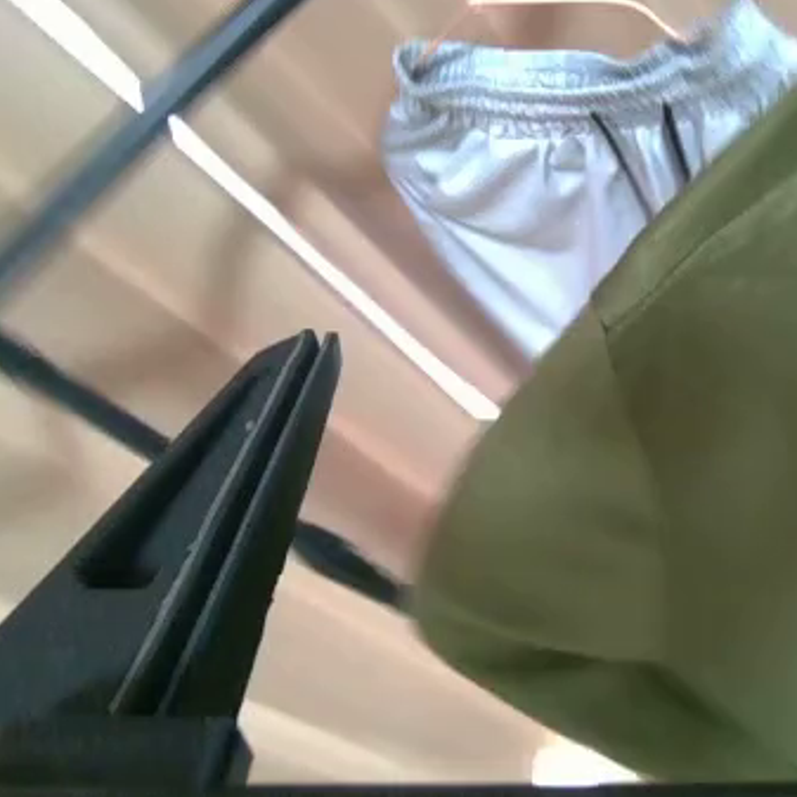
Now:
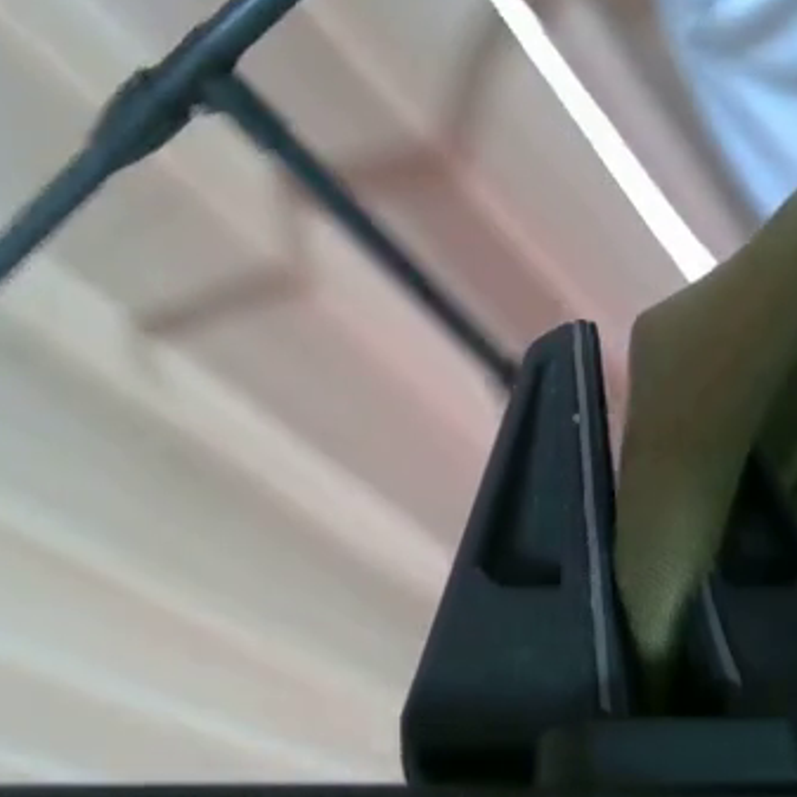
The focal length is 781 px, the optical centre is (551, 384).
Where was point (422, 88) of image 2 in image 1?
[177, 276]
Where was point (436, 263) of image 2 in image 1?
hidden
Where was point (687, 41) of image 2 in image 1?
[420, 211]
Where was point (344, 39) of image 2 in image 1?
[90, 241]
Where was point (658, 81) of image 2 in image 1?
[401, 246]
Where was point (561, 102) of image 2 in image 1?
[315, 276]
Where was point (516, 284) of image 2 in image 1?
hidden
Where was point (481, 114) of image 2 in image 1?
[240, 293]
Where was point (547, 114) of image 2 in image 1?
[304, 287]
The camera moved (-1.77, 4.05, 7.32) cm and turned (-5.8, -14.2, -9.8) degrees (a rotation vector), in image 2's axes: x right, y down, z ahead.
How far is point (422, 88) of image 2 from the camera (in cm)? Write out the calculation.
Same point in image 1: (177, 276)
Lens distortion: small
Corrected for the turn = (177, 276) rotated by (5.8, 14.2, 9.8) degrees = (416, 163)
Shift in y = 163 - 88 = 75 px
Pixels from centre = 163 - 384 = -221 px
Depth = (focal length * move down - pixels from centre * move ahead) / shift = (781 * 4.05 - (-221) * 7.32) / 75 = (3163.05 - (-1617.72)) / 75 = 4780.77 / 75 = 63.7 cm
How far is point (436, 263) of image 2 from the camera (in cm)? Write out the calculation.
Same point in image 1: hidden, so can't triangulate
Depth by eye: about 70.8 cm
